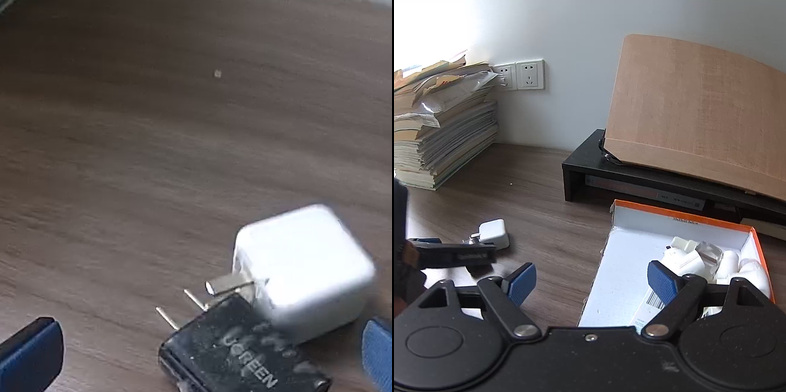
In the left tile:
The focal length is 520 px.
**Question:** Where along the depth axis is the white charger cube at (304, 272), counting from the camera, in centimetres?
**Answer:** about 17.2 centimetres

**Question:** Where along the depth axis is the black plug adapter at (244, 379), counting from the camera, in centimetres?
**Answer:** about 15.0 centimetres

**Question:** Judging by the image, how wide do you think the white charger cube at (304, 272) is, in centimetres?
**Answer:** about 5.4 centimetres

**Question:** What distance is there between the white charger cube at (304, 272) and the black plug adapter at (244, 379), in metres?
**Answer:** about 0.043 metres

